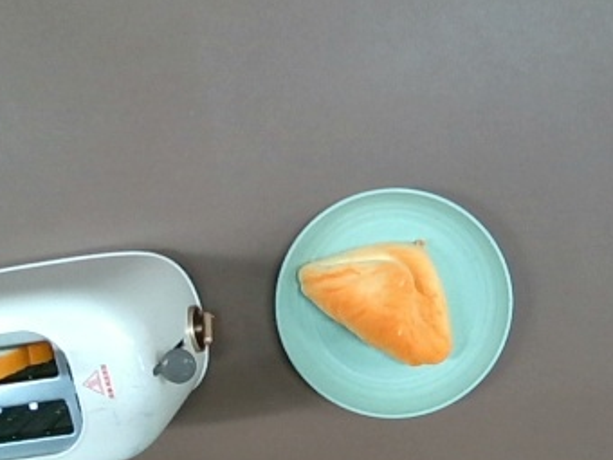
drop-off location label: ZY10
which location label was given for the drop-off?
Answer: The drop-off location label is ZY10.
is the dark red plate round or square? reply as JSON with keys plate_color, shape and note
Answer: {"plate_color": "pale teal green", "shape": "round", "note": "the plate isn't dark red"}
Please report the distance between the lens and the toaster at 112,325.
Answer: I'd estimate 46.2 cm.
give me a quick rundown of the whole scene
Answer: A round pale teal plate with a golden-brown, roughly triangular piece of bread sits on a plain grey-brown surface. A white toaster is partly in view at the lower left, with something bread-coloured in one slot. The rest of the surface is empty.
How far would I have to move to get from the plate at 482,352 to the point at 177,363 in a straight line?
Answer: About 26.4 cm apart.
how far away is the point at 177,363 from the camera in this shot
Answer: Depth: 47.4 cm.
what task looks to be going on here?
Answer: It looks like a bread toasting task, moving bread between the toaster and the plate, though the direction isn't clear.
